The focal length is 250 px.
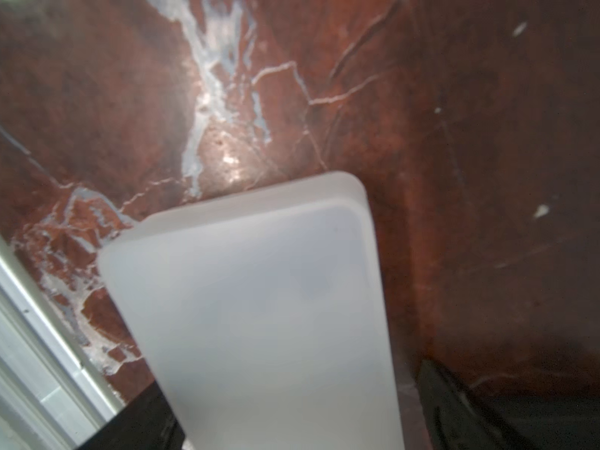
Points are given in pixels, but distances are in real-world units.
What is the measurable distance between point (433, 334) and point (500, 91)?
2.81 inches

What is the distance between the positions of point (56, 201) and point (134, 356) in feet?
0.214

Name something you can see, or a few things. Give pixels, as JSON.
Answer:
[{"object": "frosted translucent pencil case", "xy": [257, 311]}]

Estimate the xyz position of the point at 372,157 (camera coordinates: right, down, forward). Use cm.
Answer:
(2.1, -1.8, 7.1)

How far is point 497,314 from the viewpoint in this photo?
81mm

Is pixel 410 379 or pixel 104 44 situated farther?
pixel 410 379

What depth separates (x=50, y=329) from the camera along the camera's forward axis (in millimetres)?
111

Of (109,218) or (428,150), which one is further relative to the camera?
(109,218)

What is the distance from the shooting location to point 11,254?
0.329 ft

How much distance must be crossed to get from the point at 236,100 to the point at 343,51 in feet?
0.100

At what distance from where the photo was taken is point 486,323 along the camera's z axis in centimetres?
8.3

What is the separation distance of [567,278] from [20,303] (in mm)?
201

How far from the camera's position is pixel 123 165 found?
3.21 inches

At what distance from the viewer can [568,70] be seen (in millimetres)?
58

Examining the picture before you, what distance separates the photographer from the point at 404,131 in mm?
67

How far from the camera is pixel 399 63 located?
6.3 centimetres

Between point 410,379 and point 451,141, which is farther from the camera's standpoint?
point 410,379

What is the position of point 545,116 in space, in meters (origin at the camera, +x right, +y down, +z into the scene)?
(0.062, -0.026, 0.062)
